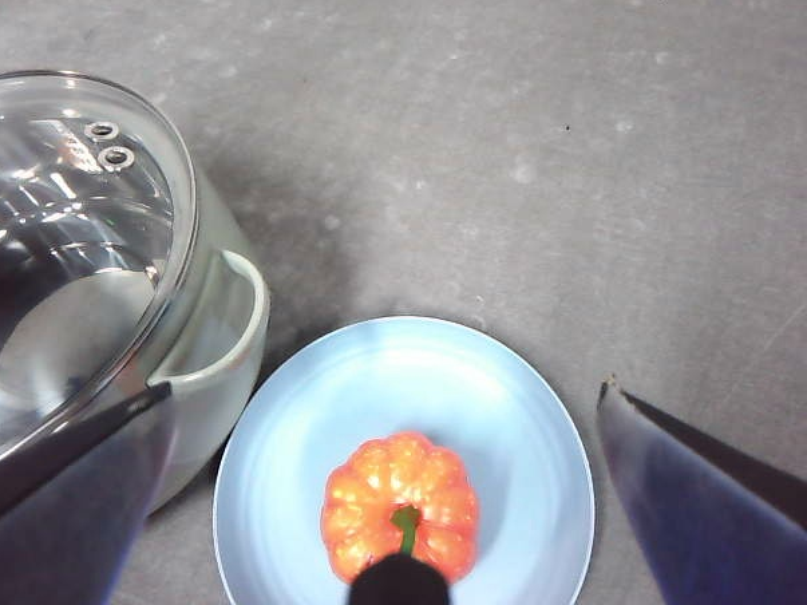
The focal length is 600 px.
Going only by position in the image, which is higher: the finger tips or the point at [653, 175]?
the point at [653, 175]
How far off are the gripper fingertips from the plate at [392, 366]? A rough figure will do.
240 millimetres
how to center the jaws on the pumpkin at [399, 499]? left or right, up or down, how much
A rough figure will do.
right by 5 millimetres and down by 126 millimetres
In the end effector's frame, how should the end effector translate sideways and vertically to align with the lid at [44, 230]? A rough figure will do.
left by 217 millimetres and down by 36 millimetres
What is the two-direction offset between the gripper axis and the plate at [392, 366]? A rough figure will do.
right by 3 millimetres and down by 111 millimetres
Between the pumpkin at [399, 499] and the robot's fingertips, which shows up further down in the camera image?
the pumpkin at [399, 499]
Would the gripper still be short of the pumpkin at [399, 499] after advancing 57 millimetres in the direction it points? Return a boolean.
true
